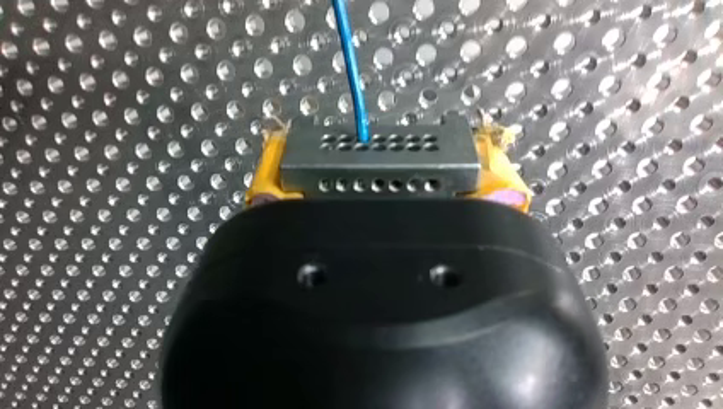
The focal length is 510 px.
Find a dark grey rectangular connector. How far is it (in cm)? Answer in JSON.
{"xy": [418, 161], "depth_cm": 12.1}
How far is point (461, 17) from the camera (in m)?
0.228
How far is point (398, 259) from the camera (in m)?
0.081
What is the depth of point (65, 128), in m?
0.291
